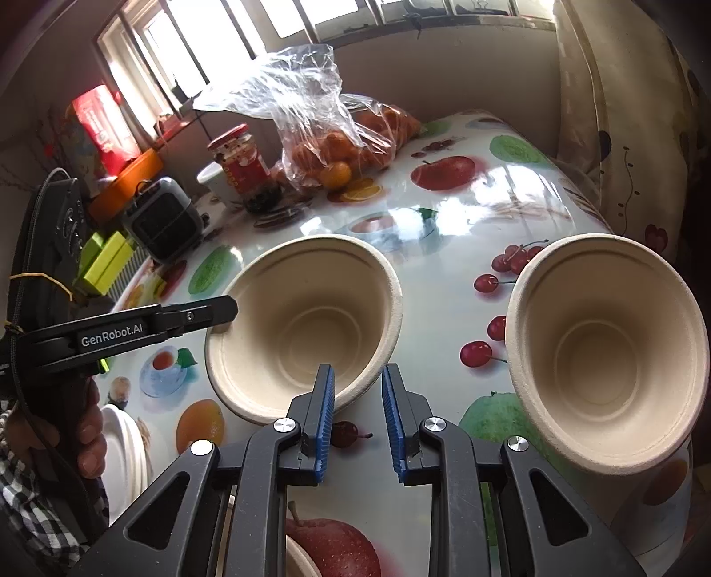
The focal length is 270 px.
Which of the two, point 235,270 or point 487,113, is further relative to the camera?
point 487,113

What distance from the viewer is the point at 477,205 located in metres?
0.236

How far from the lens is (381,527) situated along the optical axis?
114mm

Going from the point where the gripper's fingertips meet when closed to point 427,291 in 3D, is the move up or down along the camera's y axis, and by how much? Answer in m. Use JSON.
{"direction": "up", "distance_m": 0.044}

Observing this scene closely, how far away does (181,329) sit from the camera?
0.425 ft

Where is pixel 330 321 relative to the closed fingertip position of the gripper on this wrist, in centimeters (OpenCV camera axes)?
(-1.9, -2.3, 7.1)

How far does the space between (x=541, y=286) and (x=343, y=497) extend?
163 millimetres

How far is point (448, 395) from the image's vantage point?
0.150 metres

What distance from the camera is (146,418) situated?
21.5 centimetres

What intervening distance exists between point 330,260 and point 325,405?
0.395 feet

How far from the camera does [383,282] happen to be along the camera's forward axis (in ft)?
0.518

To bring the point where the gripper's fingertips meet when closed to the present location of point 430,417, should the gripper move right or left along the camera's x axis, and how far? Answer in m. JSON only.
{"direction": "right", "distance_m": 0.024}

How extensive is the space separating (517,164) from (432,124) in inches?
8.81

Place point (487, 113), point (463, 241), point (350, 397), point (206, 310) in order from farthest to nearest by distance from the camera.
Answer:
point (487, 113)
point (463, 241)
point (206, 310)
point (350, 397)

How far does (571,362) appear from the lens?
0.123 meters

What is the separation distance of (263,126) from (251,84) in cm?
23.2

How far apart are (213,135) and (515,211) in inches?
27.61

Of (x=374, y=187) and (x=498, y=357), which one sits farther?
(x=374, y=187)

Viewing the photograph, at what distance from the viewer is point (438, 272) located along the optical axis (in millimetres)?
207

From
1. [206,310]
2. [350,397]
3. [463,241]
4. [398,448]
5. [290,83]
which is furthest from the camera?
[290,83]

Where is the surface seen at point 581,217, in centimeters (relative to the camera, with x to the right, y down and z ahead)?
(20.2, -7.6, 17.4)

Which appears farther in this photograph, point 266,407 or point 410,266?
point 410,266

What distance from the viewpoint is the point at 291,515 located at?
130 mm

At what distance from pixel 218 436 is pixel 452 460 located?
190 mm

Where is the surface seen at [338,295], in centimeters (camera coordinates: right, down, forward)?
(-1.2, -0.5, 19.9)

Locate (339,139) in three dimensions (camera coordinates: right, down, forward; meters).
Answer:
(-0.020, -0.210, 0.308)

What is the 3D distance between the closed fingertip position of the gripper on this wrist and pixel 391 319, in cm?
3.3
